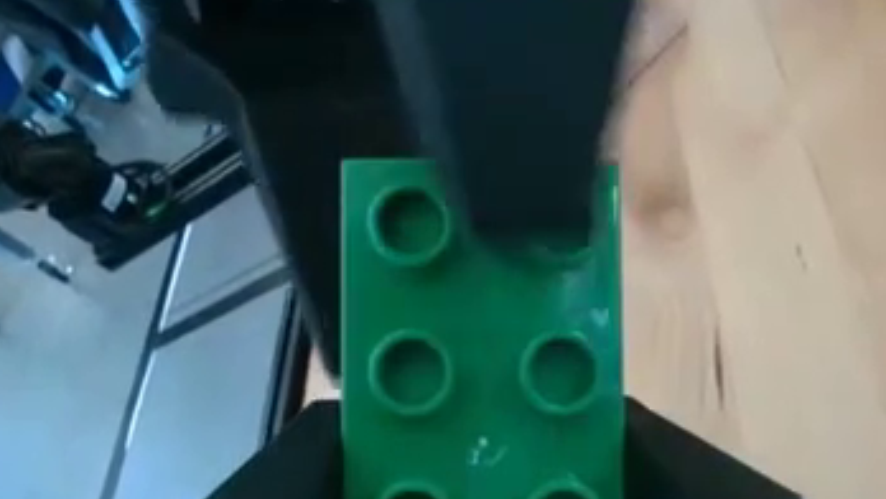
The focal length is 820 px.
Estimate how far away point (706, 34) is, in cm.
38.8
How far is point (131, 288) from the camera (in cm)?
271.6
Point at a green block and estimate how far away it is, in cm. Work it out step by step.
Pixel: (482, 327)
Endpoints: (345, 447), (622, 444)
Size in the image = √((622 - 345)² + (447 - 444)²) = 277 px
True size ≈ 3.1 cm
Distance = focal length × true size / size in the image = 820 × 3.1 / 277 = 9.2 cm
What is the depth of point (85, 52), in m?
2.391
